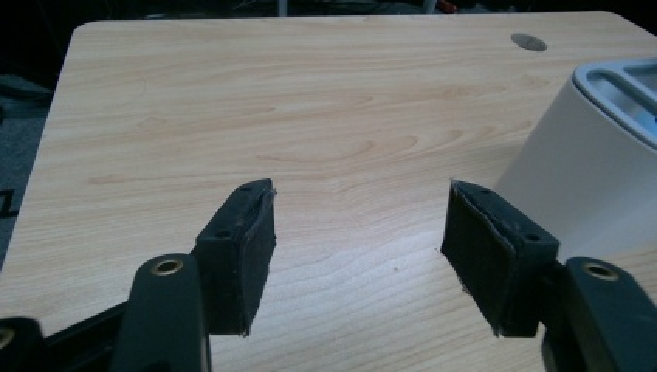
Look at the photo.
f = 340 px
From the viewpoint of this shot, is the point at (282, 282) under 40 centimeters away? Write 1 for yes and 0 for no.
1
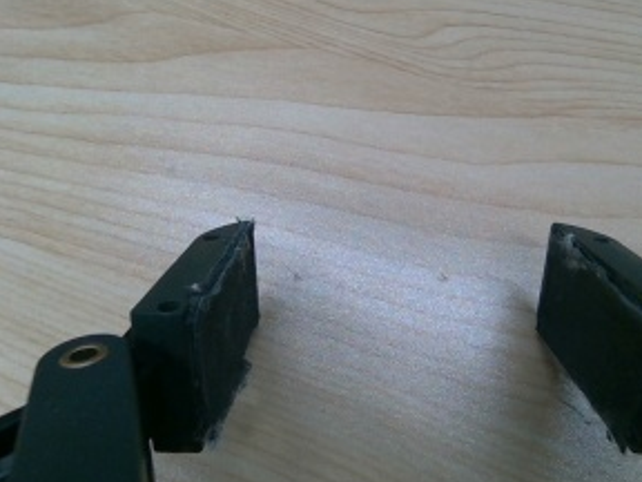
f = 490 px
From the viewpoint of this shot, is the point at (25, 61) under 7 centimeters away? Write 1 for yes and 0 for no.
0
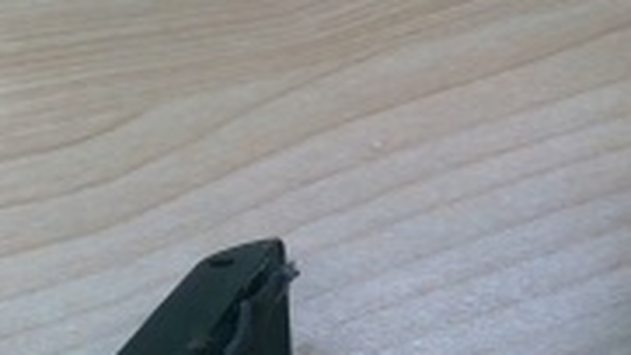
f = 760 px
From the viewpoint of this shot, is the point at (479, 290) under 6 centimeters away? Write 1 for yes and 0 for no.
0
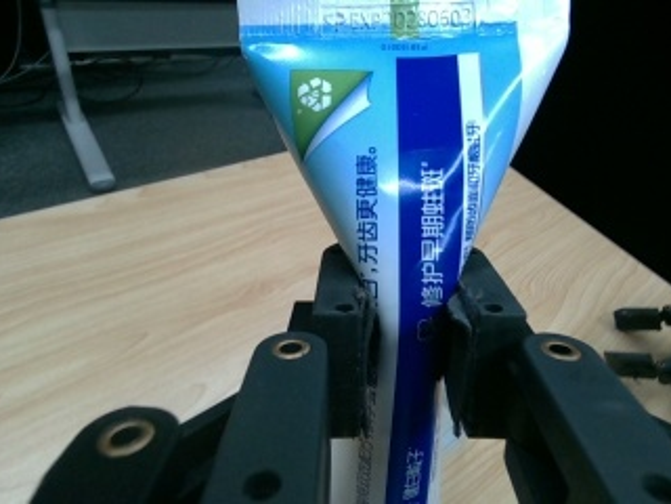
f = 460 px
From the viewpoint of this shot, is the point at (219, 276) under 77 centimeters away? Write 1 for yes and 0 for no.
1
